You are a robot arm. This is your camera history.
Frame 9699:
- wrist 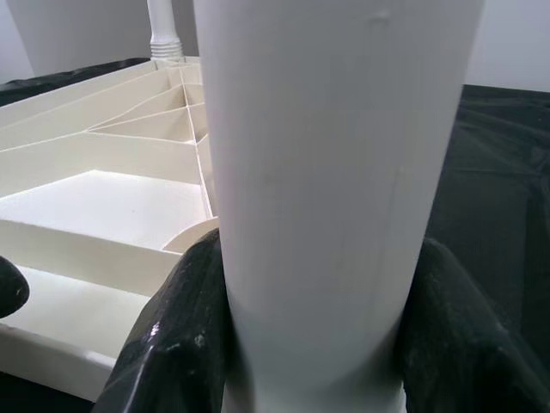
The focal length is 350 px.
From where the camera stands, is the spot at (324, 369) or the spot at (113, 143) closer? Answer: The spot at (324, 369)
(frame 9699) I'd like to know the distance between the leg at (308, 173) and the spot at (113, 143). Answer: About 237 millimeters
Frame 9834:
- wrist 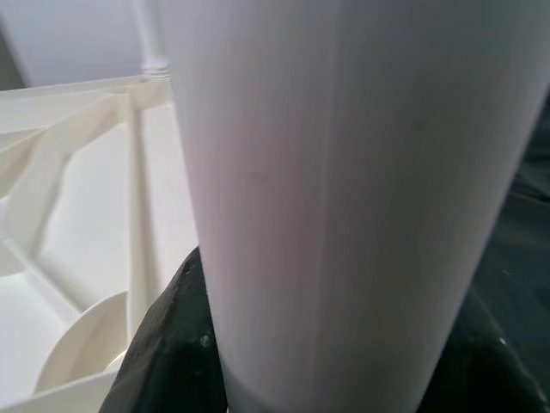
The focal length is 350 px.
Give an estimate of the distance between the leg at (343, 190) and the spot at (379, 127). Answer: About 9 millimeters
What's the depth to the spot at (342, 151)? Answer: About 46 millimeters
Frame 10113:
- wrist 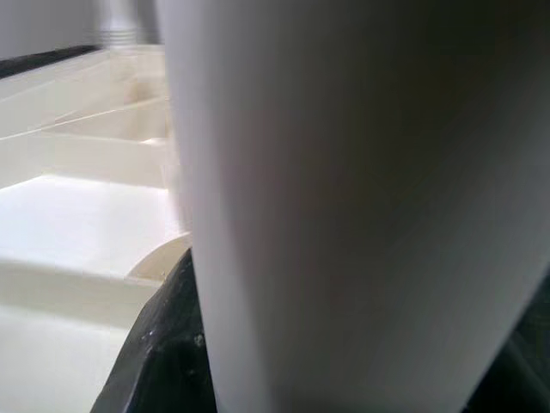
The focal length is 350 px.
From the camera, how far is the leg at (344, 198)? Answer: About 49 millimeters
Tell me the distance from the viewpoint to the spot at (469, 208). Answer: About 51 millimeters
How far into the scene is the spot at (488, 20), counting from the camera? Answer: About 40 millimeters
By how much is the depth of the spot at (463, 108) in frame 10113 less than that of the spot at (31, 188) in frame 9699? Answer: 195 millimeters
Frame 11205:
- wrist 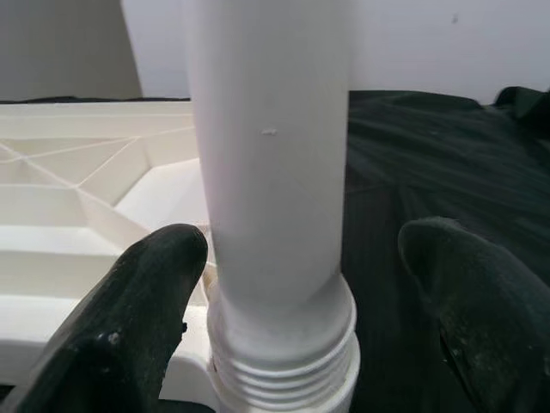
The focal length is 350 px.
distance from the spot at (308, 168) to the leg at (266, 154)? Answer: About 10 millimeters
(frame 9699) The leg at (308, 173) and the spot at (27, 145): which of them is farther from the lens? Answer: The spot at (27, 145)
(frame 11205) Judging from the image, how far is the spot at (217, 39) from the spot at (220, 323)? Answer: About 74 millimeters
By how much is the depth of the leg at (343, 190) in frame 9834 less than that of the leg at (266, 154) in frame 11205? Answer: 25 millimeters
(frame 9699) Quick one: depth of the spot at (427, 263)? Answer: About 65 millimeters
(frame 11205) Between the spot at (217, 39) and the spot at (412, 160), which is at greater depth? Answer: The spot at (412, 160)
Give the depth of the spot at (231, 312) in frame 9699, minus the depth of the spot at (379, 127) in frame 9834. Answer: 22 millimeters
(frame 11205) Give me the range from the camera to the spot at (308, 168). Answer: About 76 millimeters
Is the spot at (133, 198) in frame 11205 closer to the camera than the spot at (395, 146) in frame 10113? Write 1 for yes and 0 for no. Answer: 0
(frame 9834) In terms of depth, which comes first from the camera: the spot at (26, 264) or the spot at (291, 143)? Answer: The spot at (291, 143)
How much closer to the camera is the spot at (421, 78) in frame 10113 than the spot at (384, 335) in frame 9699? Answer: 21 millimeters
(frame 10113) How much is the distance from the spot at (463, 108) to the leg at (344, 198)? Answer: About 19 millimeters
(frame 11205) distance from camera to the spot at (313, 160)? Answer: About 75 millimeters
